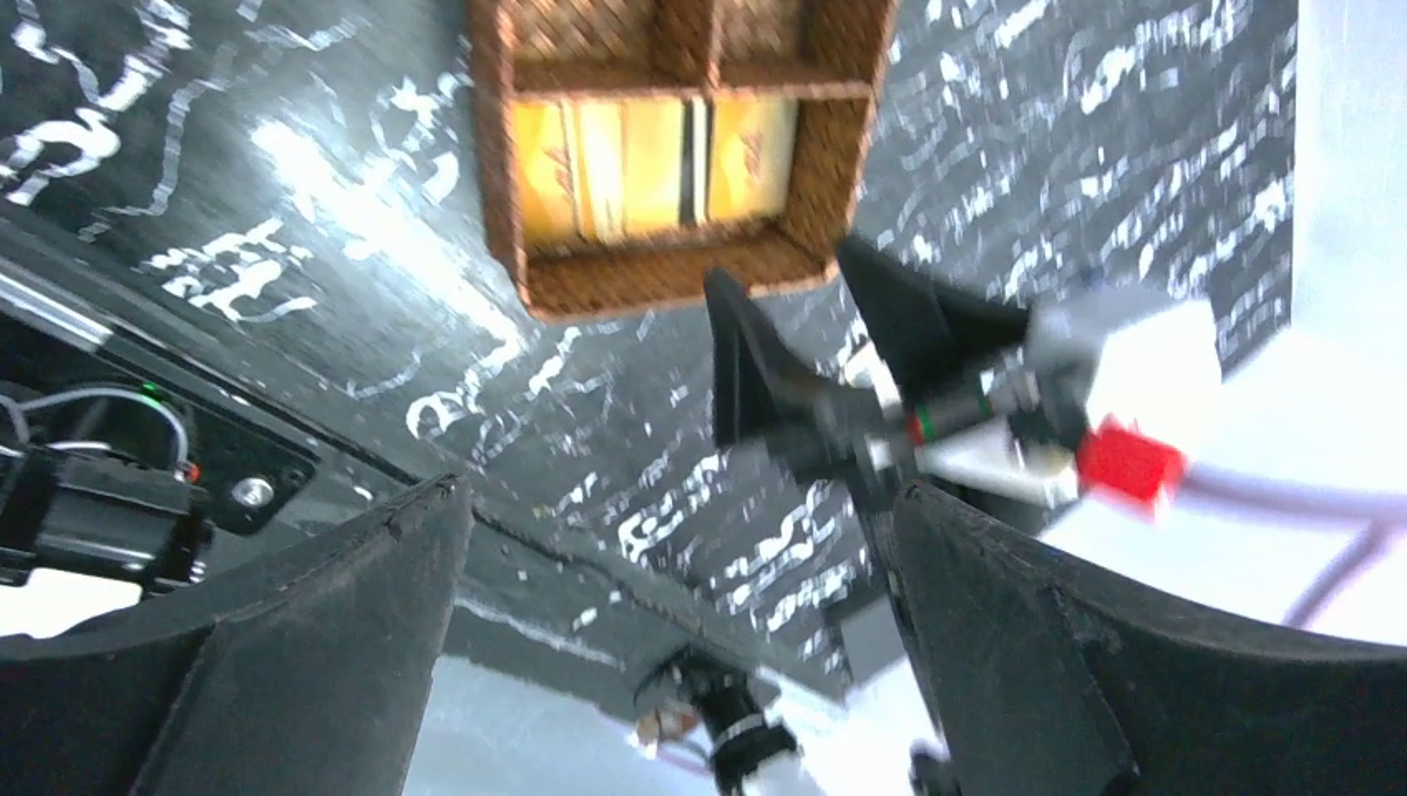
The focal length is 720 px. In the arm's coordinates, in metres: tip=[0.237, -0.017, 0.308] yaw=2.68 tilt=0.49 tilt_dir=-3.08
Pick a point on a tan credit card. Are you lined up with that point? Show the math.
Tan credit card: at (754, 120)
Spot straight below the gripper: (445, 123)
Offset right in the picture ≈ 0.174 m
Offset up in the picture ≈ -0.015 m
Picture right, in the arm's axes = (cos(yaw), sin(yaw)) = (cos(2.68), sin(2.68)) = (-0.895, 0.445)
Picture up, in the arm's axes = (-sin(yaw), cos(yaw)) = (-0.445, -0.895)
Move = offset right · picture right + offset up · picture up = 0.174 · (-0.895, 0.445) + (-0.015) · (-0.445, -0.895) = (-0.149, 0.091) m
New position = tip + move = (0.237, -0.017) + (-0.149, 0.091) = (0.088, 0.074) m
Distance to move = √((-0.149)² + 0.091²) = 0.175 m
Lined up (within 0.02 m)? 0.175 ≥ 0.02, so no
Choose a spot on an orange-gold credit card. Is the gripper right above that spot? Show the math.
Orange-gold credit card: at (661, 219)
Spot straight below the gripper: (445, 123)
Offset right in the picture ≈ 0.114 m
Offset up in the picture ≈ -0.067 m
Picture right, in the arm's axes = (cos(yaw), sin(yaw)) = (cos(2.68), sin(2.68)) = (-0.895, 0.445)
Picture up, in the arm's axes = (-sin(yaw), cos(yaw)) = (-0.445, -0.895)
Move = offset right · picture right + offset up · picture up = 0.114 · (-0.895, 0.445) + (-0.067) · (-0.445, -0.895) = (-0.072, 0.111) m
New position = tip + move = (0.237, -0.017) + (-0.072, 0.111) = (0.165, 0.094) m
Distance to move = √((-0.072)² + 0.111²) = 0.132 m
Lined up (within 0.02 m)? 0.132 ≥ 0.02, so no
